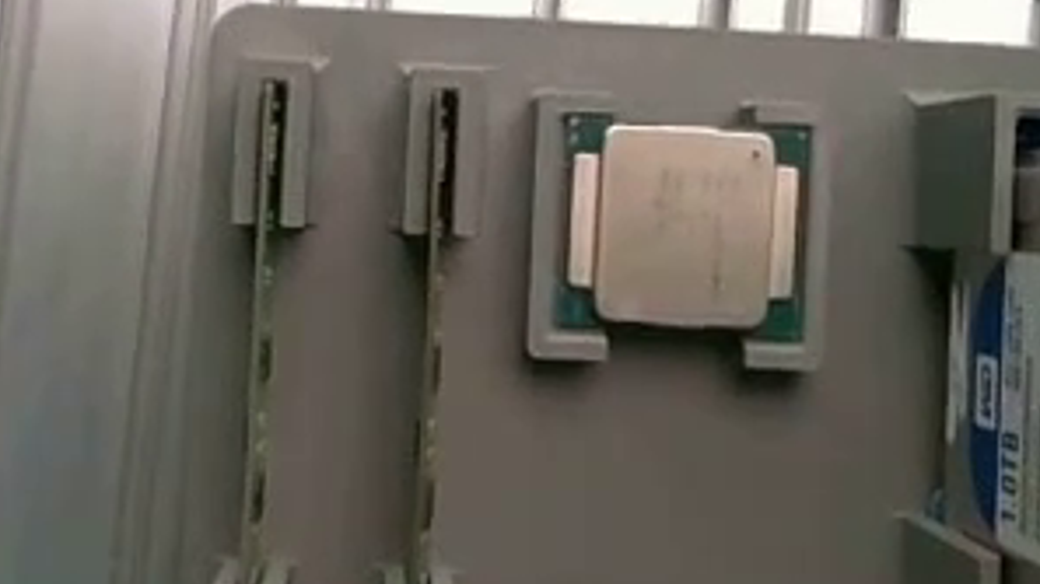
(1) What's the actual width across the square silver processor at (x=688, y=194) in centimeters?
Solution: I'd put it at 3.9 cm.
